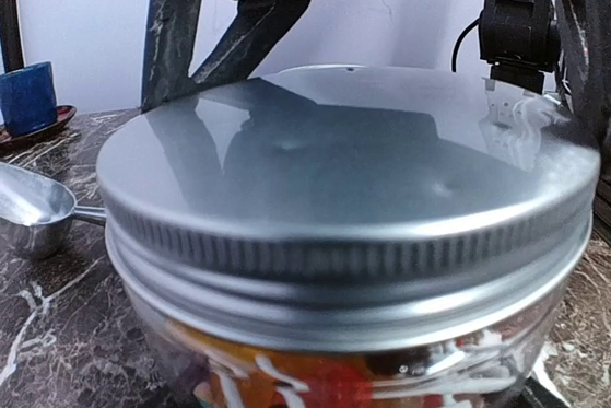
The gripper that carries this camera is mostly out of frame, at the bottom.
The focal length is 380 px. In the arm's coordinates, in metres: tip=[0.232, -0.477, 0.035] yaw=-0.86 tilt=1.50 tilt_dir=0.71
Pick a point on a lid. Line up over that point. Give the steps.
Lid: pixel (339, 209)
Spot straight below the gripper: (349, 391)
Offset right in the image ≈ -0.003 m
Offset up in the image ≈ -0.024 m, ignoring height (the point only appears above the landing spot because of the viewpoint)
Image right, in the arm's axes = (cos(yaw), sin(yaw)) = (cos(-0.86), sin(-0.86)) = (0.652, -0.758)
Image up, in the arm's axes = (-sin(yaw), cos(yaw)) = (0.758, 0.652)
Move = offset right × image right + offset up × image up = -0.003 × (0.652, -0.758) + (-0.024) × (0.758, 0.652) = (-0.020, -0.013) m
Goal = tip + move = (0.232, -0.477) + (-0.020, -0.013) = (0.212, -0.490) m
Distance to move = √((-0.020)² + (-0.013)²) = 0.024 m
Lined up before the move (within 0.02 m)? 0.024 ≥ 0.02, so no
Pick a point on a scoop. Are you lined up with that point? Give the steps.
Scoop: pixel (39, 209)
Spot straight below the gripper: (349, 391)
Offset right in the image ≈ -0.194 m
Offset up in the image ≈ 0.100 m
Image right, in the arm's axes = (cos(yaw), sin(yaw)) = (cos(-0.86), sin(-0.86)) = (0.652, -0.758)
Image up, in the arm's axes = (-sin(yaw), cos(yaw)) = (0.758, 0.652)
Move = offset right × image right + offset up × image up = -0.194 × (0.652, -0.758) + 0.100 × (0.758, 0.652) = (-0.051, 0.212) m
Goal = tip + move = (0.232, -0.477) + (-0.051, 0.212) = (0.181, -0.265) m
Distance to move = √((-0.051)² + 0.212²) = 0.218 m
Lined up (within 0.02 m)? 0.218 ≥ 0.02, so no
